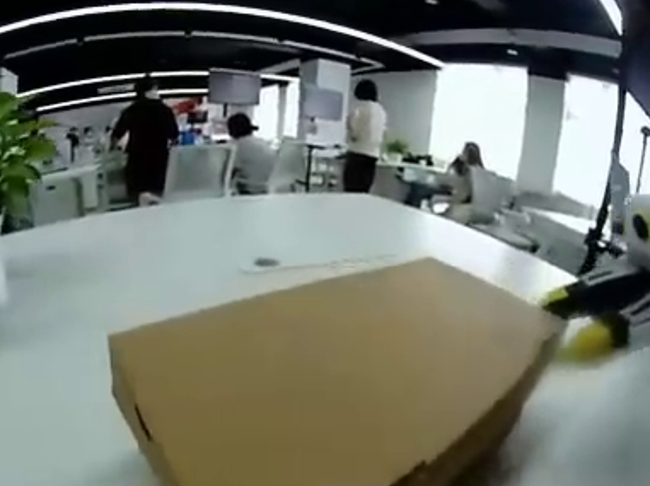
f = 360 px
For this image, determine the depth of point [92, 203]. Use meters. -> 2.715 meters.
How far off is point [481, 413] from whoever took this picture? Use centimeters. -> 13.7 centimeters.
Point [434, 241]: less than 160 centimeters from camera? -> Yes.
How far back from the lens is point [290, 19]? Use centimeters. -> 360.7 centimeters.
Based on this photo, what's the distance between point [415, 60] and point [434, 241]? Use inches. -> 201.5 inches.
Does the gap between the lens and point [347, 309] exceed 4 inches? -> Yes.
